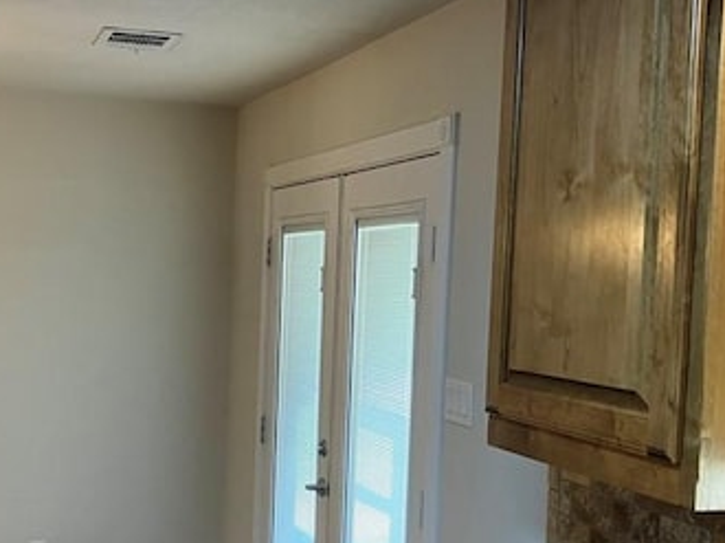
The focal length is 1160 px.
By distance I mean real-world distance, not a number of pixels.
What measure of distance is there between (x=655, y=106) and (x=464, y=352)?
4.80 feet

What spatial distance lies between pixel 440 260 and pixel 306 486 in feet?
4.36

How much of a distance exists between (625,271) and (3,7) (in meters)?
2.23

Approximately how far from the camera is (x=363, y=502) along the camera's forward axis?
364cm

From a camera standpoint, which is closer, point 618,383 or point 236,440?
point 618,383

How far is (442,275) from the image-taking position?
3.12 m

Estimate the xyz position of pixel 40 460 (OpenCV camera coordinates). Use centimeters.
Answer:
(-137, 81, 482)

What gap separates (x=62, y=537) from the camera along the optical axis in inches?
192

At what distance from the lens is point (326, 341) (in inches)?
156

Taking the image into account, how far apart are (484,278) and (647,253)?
1.30m

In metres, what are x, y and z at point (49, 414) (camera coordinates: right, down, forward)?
(-1.34, 0.61, 4.84)

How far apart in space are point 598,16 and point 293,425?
275cm

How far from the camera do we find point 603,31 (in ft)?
5.87

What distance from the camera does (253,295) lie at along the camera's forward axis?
483cm

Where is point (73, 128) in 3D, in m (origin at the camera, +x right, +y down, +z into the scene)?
(-1.22, -0.60, 4.85)

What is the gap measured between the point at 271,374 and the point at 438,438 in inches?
59.7

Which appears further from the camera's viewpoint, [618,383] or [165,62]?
[165,62]

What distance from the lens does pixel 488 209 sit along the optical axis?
293 centimetres

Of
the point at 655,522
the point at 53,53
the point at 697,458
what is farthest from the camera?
the point at 53,53

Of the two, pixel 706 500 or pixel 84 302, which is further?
pixel 84 302

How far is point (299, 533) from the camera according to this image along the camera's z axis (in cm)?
420

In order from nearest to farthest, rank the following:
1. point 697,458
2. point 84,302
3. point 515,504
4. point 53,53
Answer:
1. point 697,458
2. point 515,504
3. point 53,53
4. point 84,302

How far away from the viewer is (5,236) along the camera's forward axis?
187 inches
